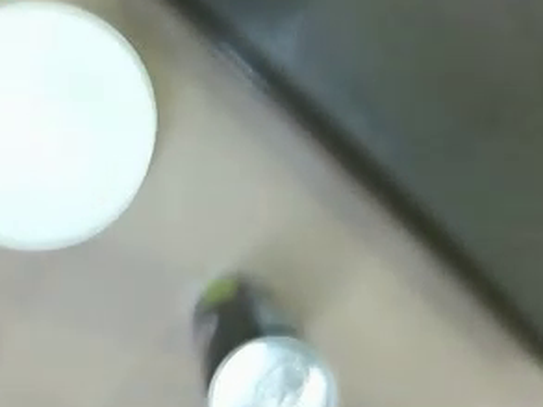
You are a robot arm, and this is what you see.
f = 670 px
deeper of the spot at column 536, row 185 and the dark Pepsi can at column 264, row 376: spot at column 536, row 185
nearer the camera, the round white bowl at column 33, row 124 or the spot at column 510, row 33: round white bowl at column 33, row 124
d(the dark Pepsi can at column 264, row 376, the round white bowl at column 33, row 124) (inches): 6.2
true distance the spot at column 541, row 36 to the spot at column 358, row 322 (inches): 7.9
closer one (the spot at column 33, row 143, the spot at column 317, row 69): spot at column 33, row 143
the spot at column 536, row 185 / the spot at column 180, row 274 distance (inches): 8.4
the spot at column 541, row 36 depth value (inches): 14.6
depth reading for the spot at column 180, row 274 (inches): 14.1
